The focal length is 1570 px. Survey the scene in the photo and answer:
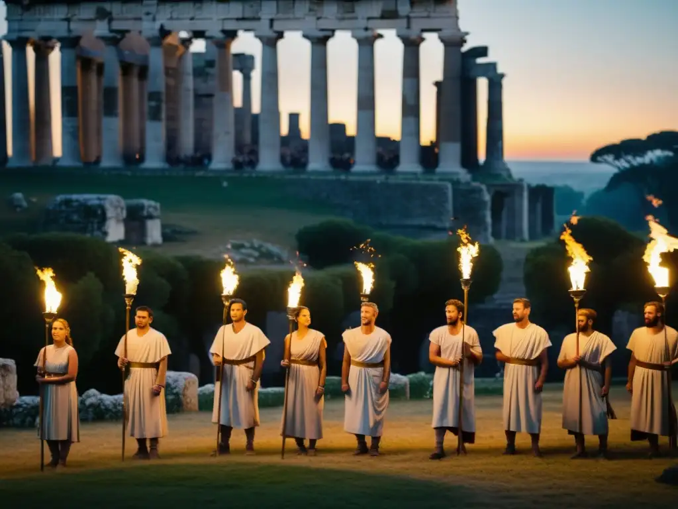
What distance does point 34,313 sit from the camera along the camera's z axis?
141 feet

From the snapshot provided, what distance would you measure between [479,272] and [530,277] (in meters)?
2.95

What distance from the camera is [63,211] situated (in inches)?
2630

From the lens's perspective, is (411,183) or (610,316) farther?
(411,183)

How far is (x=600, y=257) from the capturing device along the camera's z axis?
56.9m

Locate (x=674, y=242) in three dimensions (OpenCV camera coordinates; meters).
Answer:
(5.17, -0.19, 24.16)

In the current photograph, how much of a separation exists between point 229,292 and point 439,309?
34.9 m

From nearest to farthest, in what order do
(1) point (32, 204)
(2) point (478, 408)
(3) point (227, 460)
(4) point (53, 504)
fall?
1. (4) point (53, 504)
2. (3) point (227, 460)
3. (2) point (478, 408)
4. (1) point (32, 204)

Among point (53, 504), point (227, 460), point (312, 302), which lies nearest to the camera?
point (53, 504)

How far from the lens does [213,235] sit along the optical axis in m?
69.4

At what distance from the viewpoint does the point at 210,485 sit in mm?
21031

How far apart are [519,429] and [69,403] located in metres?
6.87

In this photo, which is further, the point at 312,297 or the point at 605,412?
the point at 312,297

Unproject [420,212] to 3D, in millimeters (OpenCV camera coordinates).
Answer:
(4096, -2106, 78500)

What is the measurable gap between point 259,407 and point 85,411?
574cm

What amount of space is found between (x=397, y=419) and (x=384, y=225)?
46.3m

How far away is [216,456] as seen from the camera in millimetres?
24281

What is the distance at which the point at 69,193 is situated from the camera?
78.6m

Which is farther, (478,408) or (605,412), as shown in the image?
(478,408)

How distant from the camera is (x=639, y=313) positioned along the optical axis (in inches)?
2184

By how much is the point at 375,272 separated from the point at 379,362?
31791 mm

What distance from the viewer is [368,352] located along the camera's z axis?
2467 centimetres

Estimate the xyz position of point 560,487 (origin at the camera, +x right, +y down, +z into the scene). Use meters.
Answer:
(2.96, 3.11, 20.94)
